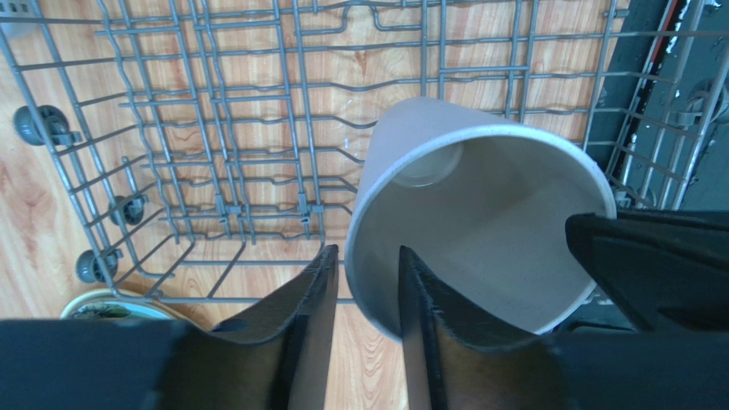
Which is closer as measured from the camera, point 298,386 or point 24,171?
point 298,386

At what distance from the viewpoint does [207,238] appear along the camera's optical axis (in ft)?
1.279

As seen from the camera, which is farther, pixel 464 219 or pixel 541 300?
pixel 464 219

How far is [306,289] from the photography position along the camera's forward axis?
0.314 ft

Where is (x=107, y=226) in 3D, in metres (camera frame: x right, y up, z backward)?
(-0.287, -0.019, -0.401)

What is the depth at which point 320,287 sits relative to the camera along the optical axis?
9.9 centimetres

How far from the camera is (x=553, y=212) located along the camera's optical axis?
0.147 metres

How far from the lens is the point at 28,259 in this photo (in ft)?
1.403

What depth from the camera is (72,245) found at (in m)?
0.415

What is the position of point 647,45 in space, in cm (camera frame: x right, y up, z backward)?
(22.1, 12.9, -29.0)

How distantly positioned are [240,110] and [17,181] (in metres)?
0.263

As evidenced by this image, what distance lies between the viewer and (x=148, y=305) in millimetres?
400

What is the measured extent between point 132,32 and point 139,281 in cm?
27.4

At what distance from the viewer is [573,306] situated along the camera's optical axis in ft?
0.432

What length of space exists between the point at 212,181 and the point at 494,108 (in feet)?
0.898

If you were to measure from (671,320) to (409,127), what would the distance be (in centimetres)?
10.0

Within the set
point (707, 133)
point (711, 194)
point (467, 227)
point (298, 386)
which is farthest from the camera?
point (711, 194)

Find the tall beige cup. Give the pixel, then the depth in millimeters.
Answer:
(479, 213), 191 millimeters
